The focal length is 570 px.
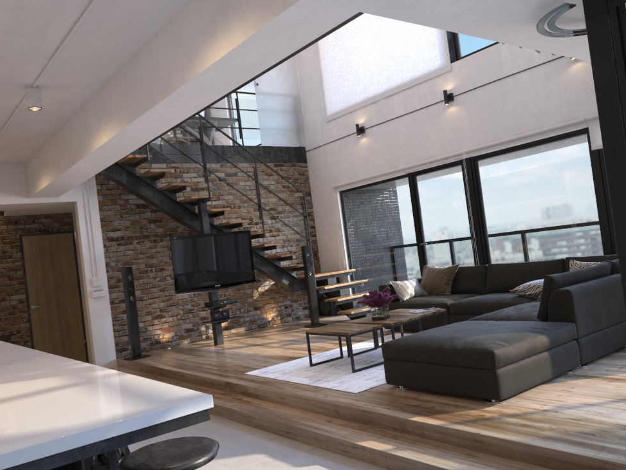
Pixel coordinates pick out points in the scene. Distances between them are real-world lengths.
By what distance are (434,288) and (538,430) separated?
13.3ft

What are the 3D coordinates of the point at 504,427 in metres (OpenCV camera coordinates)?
(1.04, 1.05, 3.10)

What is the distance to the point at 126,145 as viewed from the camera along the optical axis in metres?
5.01

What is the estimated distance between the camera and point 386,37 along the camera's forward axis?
27.2 ft

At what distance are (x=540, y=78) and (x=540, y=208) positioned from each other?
148 cm

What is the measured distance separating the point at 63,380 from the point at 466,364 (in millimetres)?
2443

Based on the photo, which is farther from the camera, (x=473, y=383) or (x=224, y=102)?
(x=224, y=102)

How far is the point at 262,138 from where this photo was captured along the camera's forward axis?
9417 millimetres

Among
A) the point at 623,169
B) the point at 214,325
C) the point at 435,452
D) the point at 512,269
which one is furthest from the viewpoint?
the point at 214,325

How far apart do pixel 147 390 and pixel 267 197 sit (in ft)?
21.5

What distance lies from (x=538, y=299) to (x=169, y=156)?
15.7 feet

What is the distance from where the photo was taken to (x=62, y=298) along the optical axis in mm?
8991

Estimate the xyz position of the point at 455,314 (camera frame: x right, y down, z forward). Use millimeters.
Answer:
(1553, 864, 6195)

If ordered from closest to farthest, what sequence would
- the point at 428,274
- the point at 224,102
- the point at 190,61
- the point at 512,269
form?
the point at 190,61, the point at 512,269, the point at 428,274, the point at 224,102

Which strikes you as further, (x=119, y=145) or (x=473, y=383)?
(x=119, y=145)

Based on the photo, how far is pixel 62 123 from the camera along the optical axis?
5690 millimetres

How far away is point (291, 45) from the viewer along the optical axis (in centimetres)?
314

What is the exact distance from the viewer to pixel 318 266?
32.6 feet

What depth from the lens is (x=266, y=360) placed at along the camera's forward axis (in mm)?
6083

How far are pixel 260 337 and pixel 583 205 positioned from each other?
4477 millimetres

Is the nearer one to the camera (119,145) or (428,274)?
(119,145)

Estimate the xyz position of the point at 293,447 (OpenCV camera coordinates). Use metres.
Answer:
(-0.13, 1.43, 3.82)

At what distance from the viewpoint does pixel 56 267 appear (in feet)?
29.5
